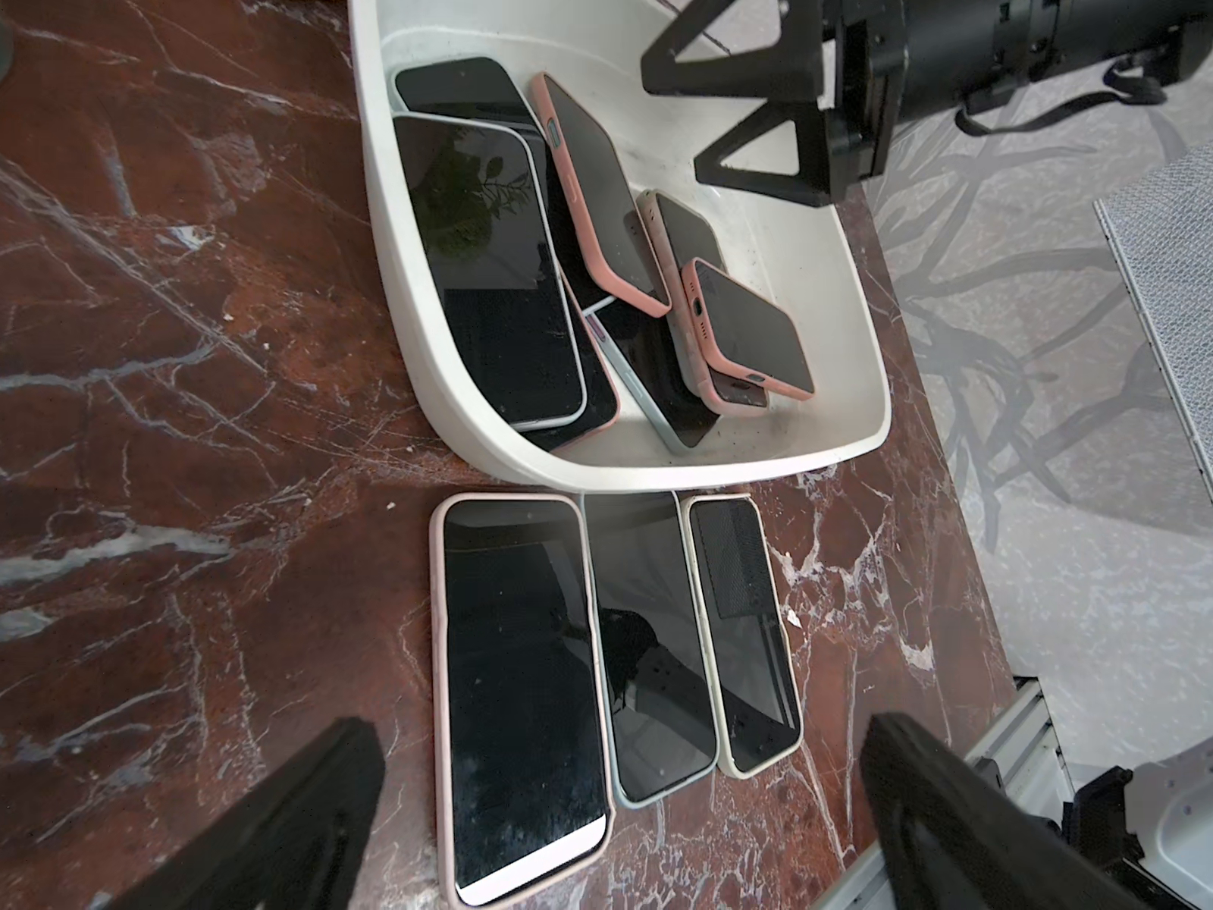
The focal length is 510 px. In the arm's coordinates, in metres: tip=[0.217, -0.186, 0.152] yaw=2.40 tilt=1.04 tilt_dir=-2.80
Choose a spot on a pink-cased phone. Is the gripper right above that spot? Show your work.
Pink-cased phone: pixel (443, 756)
Where the gripper would land: (393, 712)
Gap right in the image ≈ 0.018 m
Gap up in the image ≈ -0.015 m
Image right, in the arm's axes = (cos(yaw), sin(yaw)) = (cos(2.40), sin(2.40)) = (-0.737, 0.675)
Image up, in the arm's axes = (-sin(yaw), cos(yaw)) = (-0.675, -0.737)
Move = gap right × image right + gap up × image up = 0.018 × (-0.737, 0.675) + (-0.015) × (-0.675, -0.737) = (-0.003, 0.023) m
New position = tip + move = (0.217, -0.186) + (-0.003, 0.023) = (0.214, -0.163) m
Length of the move = √((-0.003)² + 0.023²) = 0.023 m
Lined up (within 0.02 m)? 0.023 ≥ 0.02, so no
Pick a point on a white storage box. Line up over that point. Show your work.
White storage box: pixel (580, 39)
Where the gripper would land: (393, 712)
Gap right in the image ≈ 0.039 m
Gap up in the image ≈ 0.354 m
Image right, in the arm's axes = (cos(yaw), sin(yaw)) = (cos(2.40), sin(2.40)) = (-0.737, 0.675)
Image up, in the arm's axes = (-sin(yaw), cos(yaw)) = (-0.675, -0.737)
Move = gap right × image right + gap up × image up = 0.039 × (-0.737, 0.675) + 0.354 × (-0.675, -0.737) = (-0.268, -0.235) m
New position = tip + move = (0.217, -0.186) + (-0.268, -0.235) = (-0.051, -0.421) m
Length of the move = √((-0.268)² + (-0.235)²) = 0.356 m
Lined up already (within 0.02 m)? 0.356 ≥ 0.02, so no
